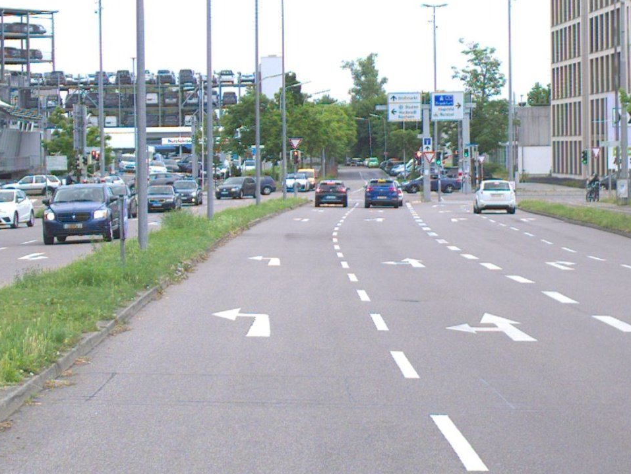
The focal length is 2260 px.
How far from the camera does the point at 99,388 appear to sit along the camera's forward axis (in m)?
17.1

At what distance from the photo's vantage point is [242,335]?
2330 centimetres

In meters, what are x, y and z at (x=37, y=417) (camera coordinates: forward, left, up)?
(14.99, 1.84, -1.19)

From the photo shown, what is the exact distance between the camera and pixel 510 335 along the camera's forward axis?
24.2 meters

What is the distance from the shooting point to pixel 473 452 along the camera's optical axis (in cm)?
1342

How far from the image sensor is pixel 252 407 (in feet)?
52.0

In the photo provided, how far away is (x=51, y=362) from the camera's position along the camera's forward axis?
17094mm

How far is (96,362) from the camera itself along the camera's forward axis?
1919cm

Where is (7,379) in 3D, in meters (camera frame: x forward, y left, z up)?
(15.42, 2.10, -0.97)

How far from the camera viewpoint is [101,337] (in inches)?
824

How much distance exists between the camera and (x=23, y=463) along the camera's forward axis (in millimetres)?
12547
